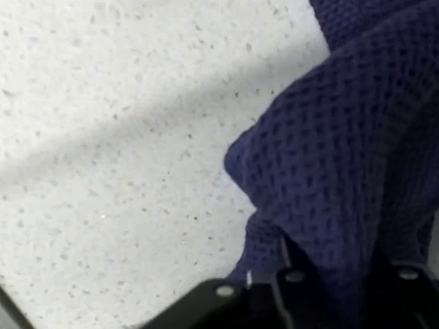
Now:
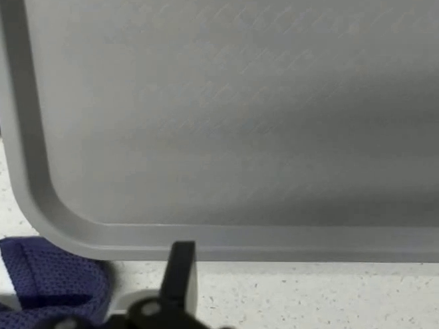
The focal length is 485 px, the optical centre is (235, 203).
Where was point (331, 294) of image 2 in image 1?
out of view
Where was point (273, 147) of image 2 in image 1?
out of view
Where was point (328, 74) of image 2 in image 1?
out of view
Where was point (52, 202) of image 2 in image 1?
out of view
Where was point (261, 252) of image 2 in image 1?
out of view
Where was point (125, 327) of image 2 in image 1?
on the gripper
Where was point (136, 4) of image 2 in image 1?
out of view
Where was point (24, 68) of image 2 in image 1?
out of view
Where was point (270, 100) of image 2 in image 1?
out of view
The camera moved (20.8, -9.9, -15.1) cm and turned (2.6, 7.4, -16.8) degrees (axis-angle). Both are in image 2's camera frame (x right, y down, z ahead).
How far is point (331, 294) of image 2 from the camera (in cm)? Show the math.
In image 1: out of view, so can't triangulate
Estimated depth ≈ 37.6 cm
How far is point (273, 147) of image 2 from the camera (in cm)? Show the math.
In image 1: out of view, so can't triangulate
Estimated depth ≈ 31.9 cm
